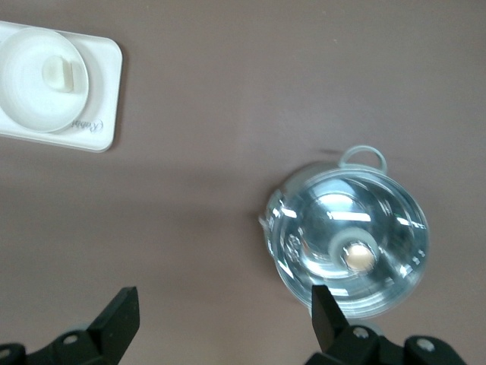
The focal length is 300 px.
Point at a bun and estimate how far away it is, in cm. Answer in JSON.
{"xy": [61, 74], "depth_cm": 56.4}
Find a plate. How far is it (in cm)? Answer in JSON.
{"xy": [30, 96], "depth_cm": 59.6}
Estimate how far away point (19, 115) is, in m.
0.603
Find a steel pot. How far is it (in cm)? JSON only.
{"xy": [349, 243], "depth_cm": 41.8}
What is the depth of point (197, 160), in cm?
59.3
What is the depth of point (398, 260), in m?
0.487
